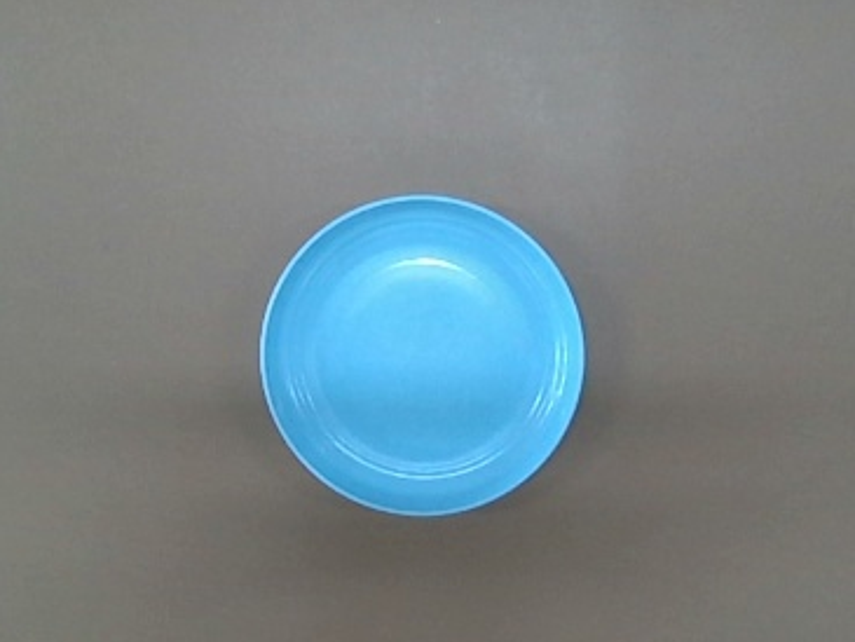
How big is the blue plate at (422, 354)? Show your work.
True size ~ 19.6 cm
Edge pixels: (261, 356), (584, 356)
Size in pixels = 584 - 261 = 323 px
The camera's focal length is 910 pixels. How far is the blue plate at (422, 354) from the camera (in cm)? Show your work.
Distance = focal length * true size / size in pixels = 910 * 19.6 / 323 = 55.2 cm
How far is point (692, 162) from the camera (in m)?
0.56
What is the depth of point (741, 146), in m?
0.55
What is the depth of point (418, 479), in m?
0.57
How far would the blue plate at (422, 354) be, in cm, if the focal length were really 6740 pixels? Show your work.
Distance = focal length * true size / size in pixels = 6740 * 19.6 / 323 = 409.0 cm
